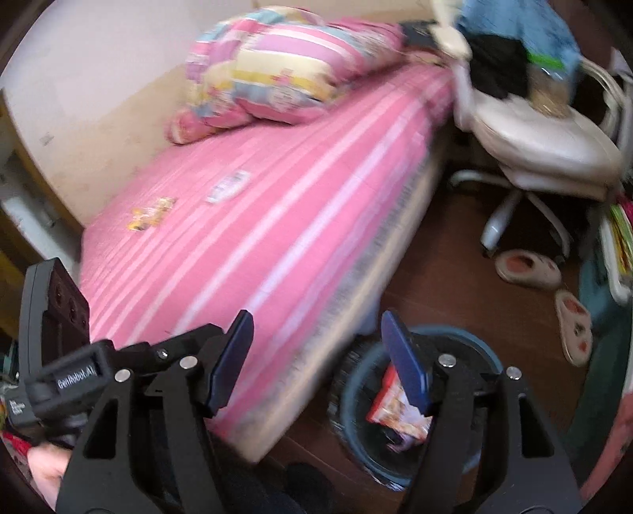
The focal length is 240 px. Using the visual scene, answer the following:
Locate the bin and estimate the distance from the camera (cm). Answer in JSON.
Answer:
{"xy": [481, 344], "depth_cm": 31.2}

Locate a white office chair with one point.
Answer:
[542, 138]

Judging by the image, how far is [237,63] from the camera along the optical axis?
54.1 centimetres

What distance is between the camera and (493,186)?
0.86m

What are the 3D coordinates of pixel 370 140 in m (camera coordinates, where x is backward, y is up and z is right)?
(-0.478, 0.244, 0.114)

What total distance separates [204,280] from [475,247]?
83.5 cm

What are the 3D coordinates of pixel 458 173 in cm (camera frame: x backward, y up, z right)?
(-85.4, 33.4, 58.5)

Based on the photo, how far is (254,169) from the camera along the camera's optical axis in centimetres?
50.2

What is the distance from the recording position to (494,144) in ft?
1.31

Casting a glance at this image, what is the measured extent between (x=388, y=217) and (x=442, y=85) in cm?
60.4

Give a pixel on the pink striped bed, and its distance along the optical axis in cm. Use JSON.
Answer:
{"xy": [257, 222], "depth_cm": 38.2}

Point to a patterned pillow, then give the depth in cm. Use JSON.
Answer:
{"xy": [269, 67], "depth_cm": 50.4}

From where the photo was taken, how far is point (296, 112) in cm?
57.1

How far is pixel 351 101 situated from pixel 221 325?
0.67 meters

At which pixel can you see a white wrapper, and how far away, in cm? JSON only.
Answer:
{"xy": [230, 186], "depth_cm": 47.2}

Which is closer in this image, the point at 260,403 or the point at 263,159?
the point at 260,403

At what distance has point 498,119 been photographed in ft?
1.26

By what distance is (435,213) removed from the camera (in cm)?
88.8

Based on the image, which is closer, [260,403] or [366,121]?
[260,403]

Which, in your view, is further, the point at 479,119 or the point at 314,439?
the point at 314,439

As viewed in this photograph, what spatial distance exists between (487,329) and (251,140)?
35.36 inches

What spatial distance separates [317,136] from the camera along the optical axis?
1.649ft

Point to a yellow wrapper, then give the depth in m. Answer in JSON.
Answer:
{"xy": [150, 214], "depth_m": 0.522}
